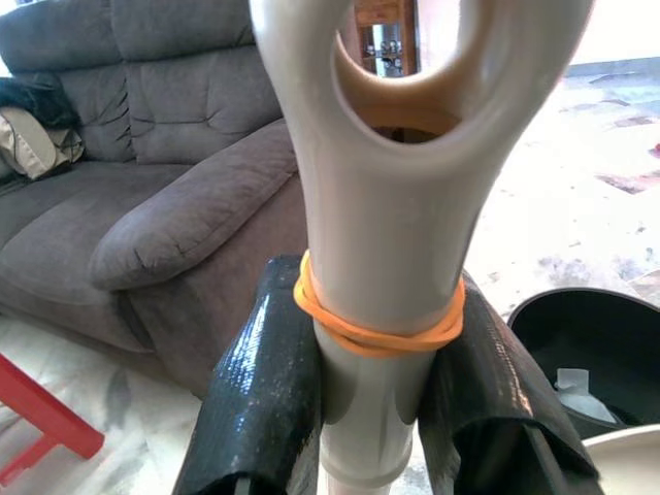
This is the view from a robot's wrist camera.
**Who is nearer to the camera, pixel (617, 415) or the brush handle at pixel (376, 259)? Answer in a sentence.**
For pixel (617, 415) versus the brush handle at pixel (376, 259), closer to the camera is the brush handle at pixel (376, 259).

